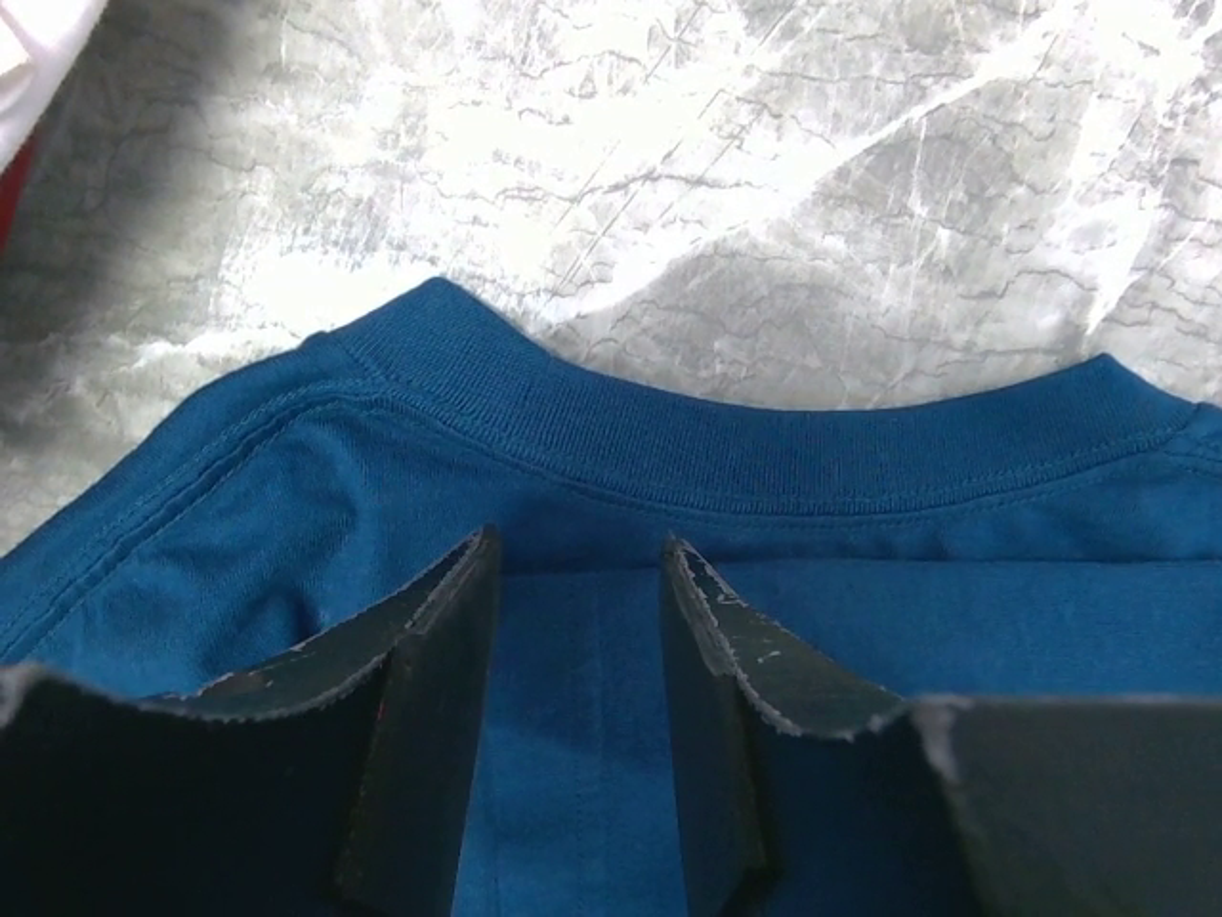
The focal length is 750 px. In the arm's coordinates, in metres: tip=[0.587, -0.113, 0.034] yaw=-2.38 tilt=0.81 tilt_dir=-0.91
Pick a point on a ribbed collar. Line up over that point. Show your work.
Ribbed collar: pixel (600, 430)
Going straight down, the gripper lands at: (576, 544)
Gap right in the picture ~ 0.005 m
Gap up in the picture ~ 0.024 m
Picture right, in the arm's axes = (cos(yaw), sin(yaw)) = (cos(-2.38), sin(-2.38)) = (-0.724, -0.690)
Picture up, in the arm's axes = (-sin(yaw), cos(yaw)) = (0.690, -0.724)
Move = gap right * picture right + gap up * picture up = 0.005 * (-0.724, -0.690) + 0.024 * (0.690, -0.724) = (0.013, -0.021) m
New position = tip + move = (0.587, -0.113) + (0.013, -0.021) = (0.600, -0.134) m
Length of the move = sqrt(0.013**2 + (-0.021)**2) = 0.025 m
Lined up before moving (within 0.02 m)? 0.025 >= 0.02, so no
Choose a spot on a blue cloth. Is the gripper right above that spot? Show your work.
Blue cloth: pixel (1016, 539)
Going straight down, the gripper lands at: (576, 544)
Gap right in the picture ~ 0.098 m
Gap up in the picture ~ 0.001 m
Picture right, in the arm's axes = (cos(yaw), sin(yaw)) = (cos(-2.38), sin(-2.38)) = (-0.724, -0.690)
Picture up, in the arm's axes = (-sin(yaw), cos(yaw)) = (0.690, -0.724)
Move = gap right * picture right + gap up * picture up = 0.098 * (-0.724, -0.690) + 0.001 * (0.690, -0.724) = (-0.070, -0.068) m
New position = tip + move = (0.587, -0.113) + (-0.070, -0.068) = (0.517, -0.181) m
Length of the move = sqrt((-0.070)**2 + (-0.068)**2) = 0.098 m
Lined up (within 0.02 m)? 0.098 >= 0.02, so no
